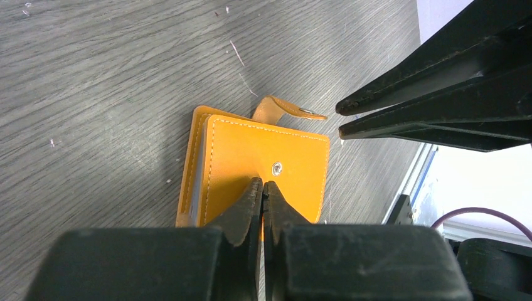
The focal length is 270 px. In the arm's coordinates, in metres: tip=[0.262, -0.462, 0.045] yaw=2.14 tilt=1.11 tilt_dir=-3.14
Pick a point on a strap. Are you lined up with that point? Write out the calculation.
Strap: pixel (282, 108)
Where the gripper would land if it went straight down: (231, 180)
Offset right in the picture ≈ 0.034 m
Offset up in the picture ≈ 0.047 m
Picture right, in the arm's axes = (cos(yaw), sin(yaw)) = (cos(2.14), sin(2.14)) = (-0.539, 0.842)
Picture up, in the arm's axes = (-sin(yaw), cos(yaw)) = (-0.842, -0.539)
Move = offset right × picture right + offset up × picture up = 0.034 × (-0.539, 0.842) + 0.047 × (-0.842, -0.539) = (-0.058, 0.003) m
Target = tip + move = (0.262, -0.462) + (-0.058, 0.003) = (0.204, -0.459) m
Length of the move = √((-0.058)² + 0.003²) = 0.058 m
Lined up (within 0.02 m)? 0.058 ≥ 0.02, so no
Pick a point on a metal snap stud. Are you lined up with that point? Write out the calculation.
Metal snap stud: pixel (276, 167)
Where the gripper would land if it went straight down: (231, 180)
Offset right in the picture ≈ 0.013 m
Offset up in the picture ≈ 0.009 m
Picture right, in the arm's axes = (cos(yaw), sin(yaw)) = (cos(2.14), sin(2.14)) = (-0.539, 0.842)
Picture up, in the arm's axes = (-sin(yaw), cos(yaw)) = (-0.842, -0.539)
Move = offset right × picture right + offset up × picture up = 0.013 × (-0.539, 0.842) + 0.009 × (-0.842, -0.539) = (-0.015, 0.006) m
Target = tip + move = (0.262, -0.462) + (-0.015, 0.006) = (0.247, -0.456) m
Length of the move = √((-0.015)² + 0.006²) = 0.016 m
Lined up (within 0.02 m)? 0.016 < 0.02, so yes
